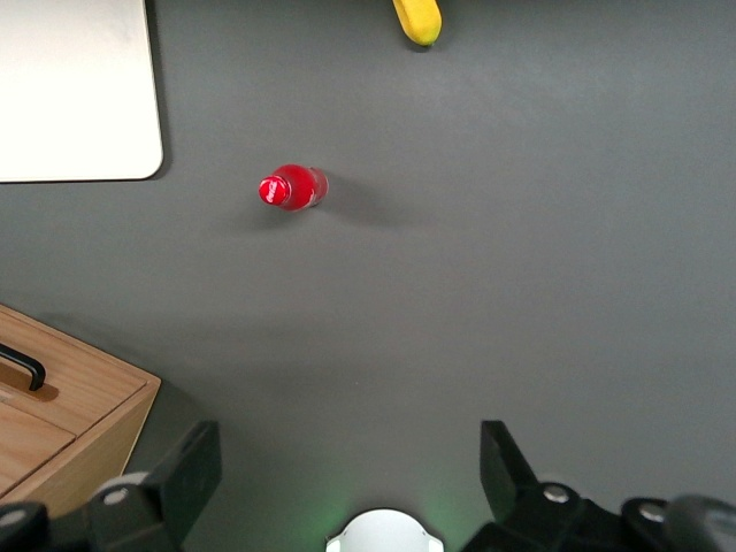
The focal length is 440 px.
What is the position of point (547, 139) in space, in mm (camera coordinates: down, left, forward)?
(-183, -233, 589)

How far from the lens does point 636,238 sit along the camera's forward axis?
0.615 metres

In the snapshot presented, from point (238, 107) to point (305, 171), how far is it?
0.159 metres

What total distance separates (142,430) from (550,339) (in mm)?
640

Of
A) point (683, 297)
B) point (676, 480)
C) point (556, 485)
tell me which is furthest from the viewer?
point (676, 480)

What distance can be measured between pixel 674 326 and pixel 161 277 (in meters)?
0.747

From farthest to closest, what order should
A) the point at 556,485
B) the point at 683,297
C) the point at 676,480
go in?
the point at 676,480
the point at 683,297
the point at 556,485

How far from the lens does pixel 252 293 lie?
0.638 m

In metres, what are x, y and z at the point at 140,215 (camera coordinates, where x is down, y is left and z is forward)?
(-0.086, 0.326, 0.618)

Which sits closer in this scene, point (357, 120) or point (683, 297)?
point (357, 120)

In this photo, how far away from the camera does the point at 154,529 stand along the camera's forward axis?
0.080 metres

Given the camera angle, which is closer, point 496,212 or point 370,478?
point 496,212

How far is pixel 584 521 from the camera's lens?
0.089 metres

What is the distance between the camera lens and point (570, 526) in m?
0.085

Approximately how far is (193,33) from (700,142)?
0.685 metres

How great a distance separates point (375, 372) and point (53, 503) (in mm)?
414

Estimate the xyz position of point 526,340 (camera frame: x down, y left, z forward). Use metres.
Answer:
(0.094, -0.224, 0.647)

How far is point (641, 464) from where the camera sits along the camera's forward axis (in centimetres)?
68.6

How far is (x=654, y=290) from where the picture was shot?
63.0cm

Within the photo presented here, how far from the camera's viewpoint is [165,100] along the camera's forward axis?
58.6 cm

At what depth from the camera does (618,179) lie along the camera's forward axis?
0.598 metres

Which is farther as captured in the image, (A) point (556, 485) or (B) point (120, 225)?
(B) point (120, 225)

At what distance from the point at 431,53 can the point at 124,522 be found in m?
0.601
